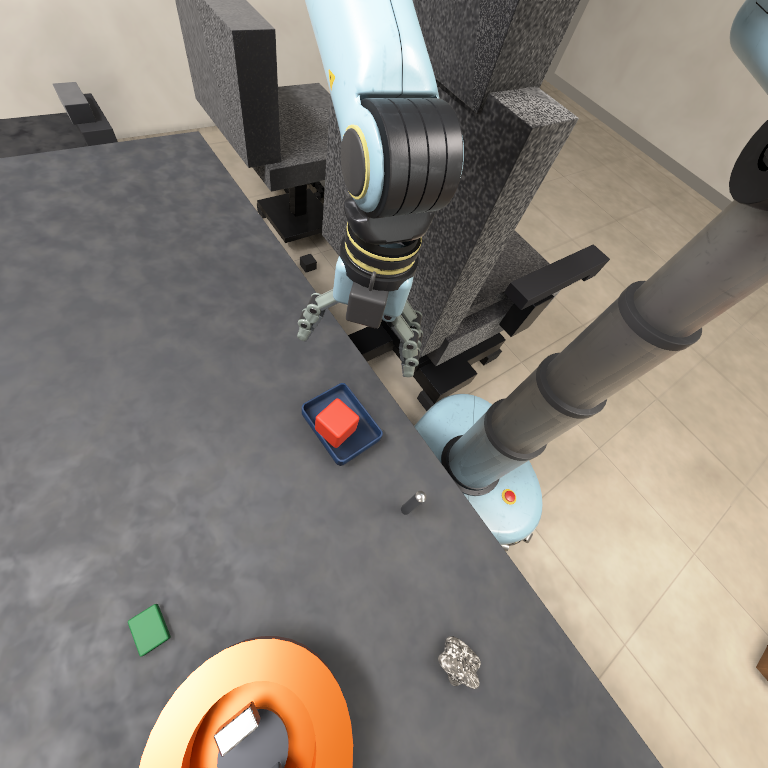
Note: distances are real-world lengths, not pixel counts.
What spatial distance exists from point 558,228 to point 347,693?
262.8 centimetres

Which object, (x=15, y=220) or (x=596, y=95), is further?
(x=596, y=95)

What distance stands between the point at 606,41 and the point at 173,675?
15.943 ft

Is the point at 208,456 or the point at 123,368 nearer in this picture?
the point at 208,456

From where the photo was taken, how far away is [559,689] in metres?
0.52

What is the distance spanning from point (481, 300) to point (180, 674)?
1046mm

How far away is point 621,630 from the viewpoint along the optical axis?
1.29 metres

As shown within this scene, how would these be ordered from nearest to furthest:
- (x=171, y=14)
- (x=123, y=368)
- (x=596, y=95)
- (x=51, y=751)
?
(x=51, y=751)
(x=123, y=368)
(x=171, y=14)
(x=596, y=95)

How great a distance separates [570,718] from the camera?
0.51 metres

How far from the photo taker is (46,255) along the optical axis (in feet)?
2.31

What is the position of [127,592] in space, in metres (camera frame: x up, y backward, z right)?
(-0.267, -0.483, -0.328)

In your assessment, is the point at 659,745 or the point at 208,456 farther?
the point at 659,745

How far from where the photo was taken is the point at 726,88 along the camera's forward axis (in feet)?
9.23

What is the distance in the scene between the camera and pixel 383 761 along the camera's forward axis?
45.0 cm

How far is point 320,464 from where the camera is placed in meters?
0.61

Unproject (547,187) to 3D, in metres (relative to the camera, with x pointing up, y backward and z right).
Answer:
(1.361, -2.614, 1.132)

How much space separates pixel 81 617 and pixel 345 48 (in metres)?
0.64

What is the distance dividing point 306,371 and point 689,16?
13.809 ft

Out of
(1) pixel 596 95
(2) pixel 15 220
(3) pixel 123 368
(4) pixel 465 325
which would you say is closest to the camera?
(3) pixel 123 368

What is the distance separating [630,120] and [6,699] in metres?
4.77

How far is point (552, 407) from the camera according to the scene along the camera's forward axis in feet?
2.39

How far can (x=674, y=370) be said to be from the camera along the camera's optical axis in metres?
1.96

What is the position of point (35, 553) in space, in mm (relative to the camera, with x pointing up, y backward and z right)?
(-217, -484, -447)
